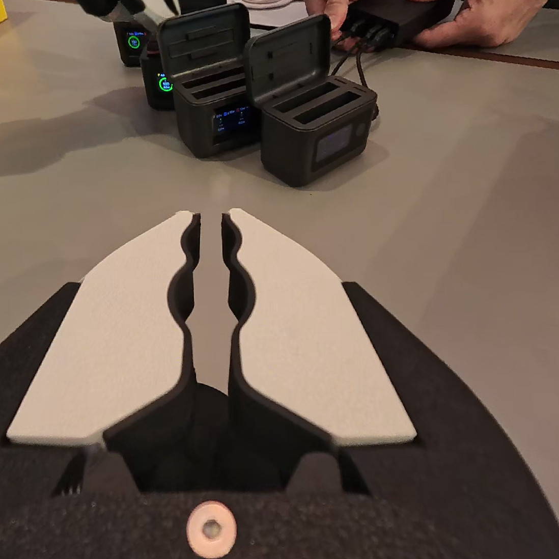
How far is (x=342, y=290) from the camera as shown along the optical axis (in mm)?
97

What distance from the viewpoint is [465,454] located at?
0.070m

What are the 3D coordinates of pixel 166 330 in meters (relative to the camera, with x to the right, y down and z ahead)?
(-0.024, 0.010, 0.081)

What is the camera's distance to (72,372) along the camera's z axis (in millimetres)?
70

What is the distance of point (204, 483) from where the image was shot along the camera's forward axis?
164 mm

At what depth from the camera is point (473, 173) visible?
317 millimetres

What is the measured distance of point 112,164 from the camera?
308 mm

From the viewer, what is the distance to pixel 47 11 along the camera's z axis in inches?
20.90

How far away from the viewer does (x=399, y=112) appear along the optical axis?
369 millimetres

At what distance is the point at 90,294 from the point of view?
3.40 inches
